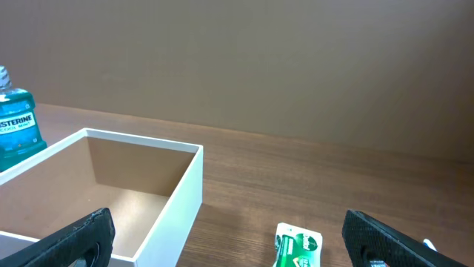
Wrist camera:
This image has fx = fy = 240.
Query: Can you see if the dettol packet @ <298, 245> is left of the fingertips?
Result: no
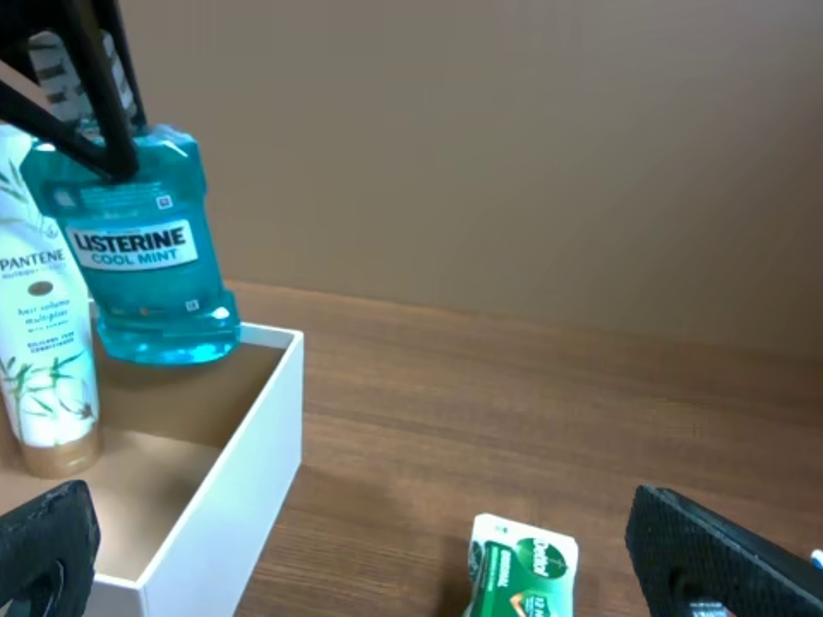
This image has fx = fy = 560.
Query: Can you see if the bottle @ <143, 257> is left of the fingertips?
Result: yes
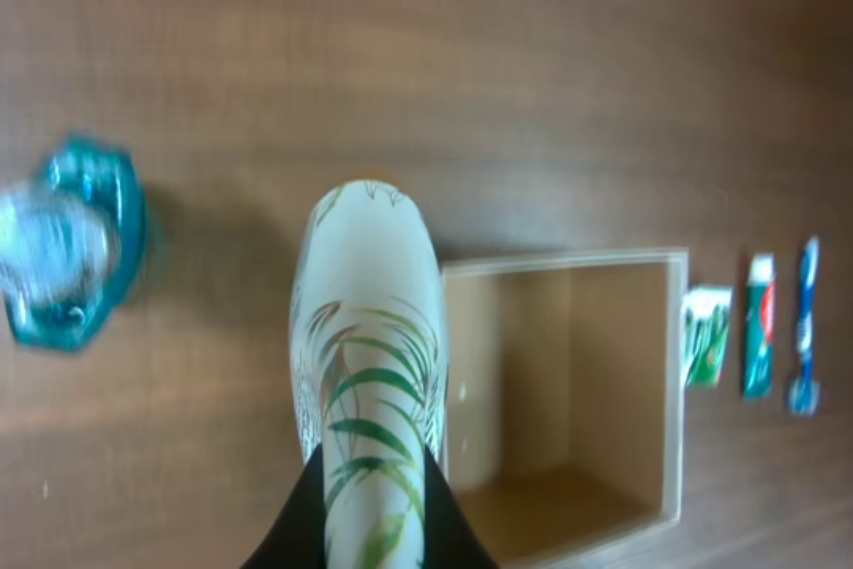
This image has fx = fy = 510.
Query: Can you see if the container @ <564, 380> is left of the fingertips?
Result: no
